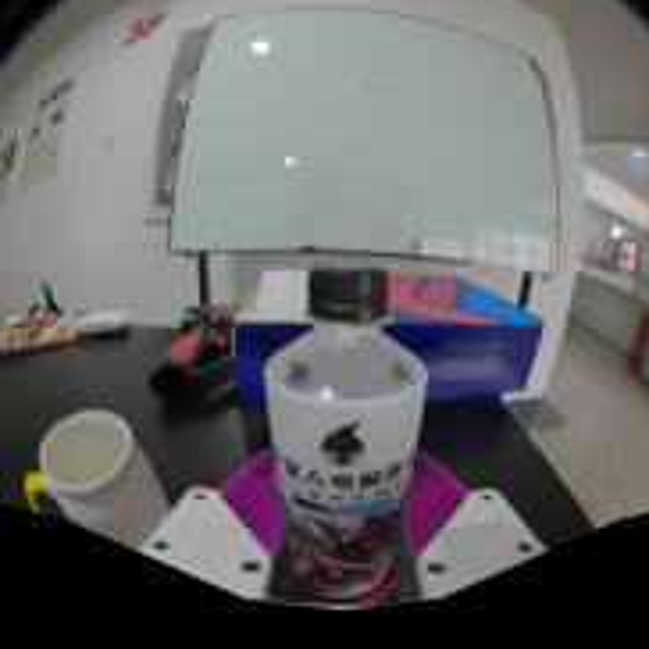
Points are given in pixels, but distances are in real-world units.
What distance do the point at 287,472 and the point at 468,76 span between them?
1.12m

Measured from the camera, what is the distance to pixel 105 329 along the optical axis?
1.648 ft

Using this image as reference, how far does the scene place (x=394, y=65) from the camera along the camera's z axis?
67.0 centimetres

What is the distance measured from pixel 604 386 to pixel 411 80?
2692 millimetres

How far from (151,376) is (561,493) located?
46.6 cm

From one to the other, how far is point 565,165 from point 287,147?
1.37 meters

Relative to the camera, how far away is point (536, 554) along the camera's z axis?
5.2 centimetres

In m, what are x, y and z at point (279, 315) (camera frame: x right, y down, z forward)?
(-0.059, -0.012, 0.407)

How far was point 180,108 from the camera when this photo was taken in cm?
98.9

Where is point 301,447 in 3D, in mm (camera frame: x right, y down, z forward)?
(-8, 40, 96)

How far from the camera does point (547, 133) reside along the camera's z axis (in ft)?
2.31

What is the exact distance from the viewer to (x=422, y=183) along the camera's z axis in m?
0.76

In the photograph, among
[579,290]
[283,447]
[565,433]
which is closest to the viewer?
[283,447]

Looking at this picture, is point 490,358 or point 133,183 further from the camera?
point 133,183

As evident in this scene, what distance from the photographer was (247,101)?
2.305 ft

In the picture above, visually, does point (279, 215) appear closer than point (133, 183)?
Yes

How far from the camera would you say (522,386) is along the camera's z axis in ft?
1.26

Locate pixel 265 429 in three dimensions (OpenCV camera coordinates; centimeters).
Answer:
(-6.3, 11.0, 31.3)

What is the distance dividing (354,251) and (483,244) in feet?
1.25

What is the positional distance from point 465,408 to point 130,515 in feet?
1.23

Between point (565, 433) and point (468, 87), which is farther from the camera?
point (565, 433)

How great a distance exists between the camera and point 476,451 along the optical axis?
0.28m

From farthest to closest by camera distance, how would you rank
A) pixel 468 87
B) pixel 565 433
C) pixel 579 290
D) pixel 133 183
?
pixel 579 290 → pixel 565 433 → pixel 133 183 → pixel 468 87
